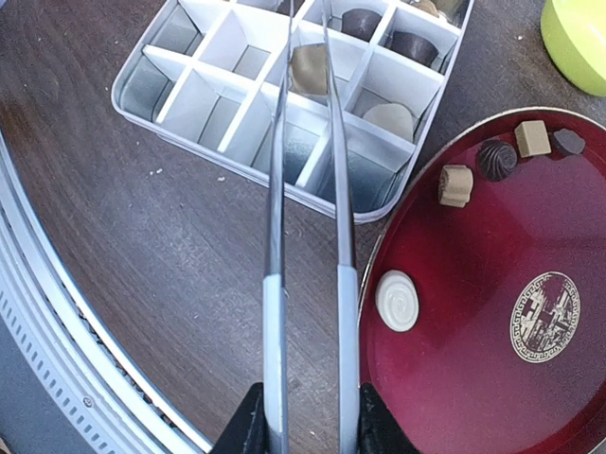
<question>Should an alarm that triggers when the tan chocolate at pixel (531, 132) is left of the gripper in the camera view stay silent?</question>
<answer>yes</answer>
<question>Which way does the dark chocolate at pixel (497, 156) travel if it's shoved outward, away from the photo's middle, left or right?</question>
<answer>right</answer>
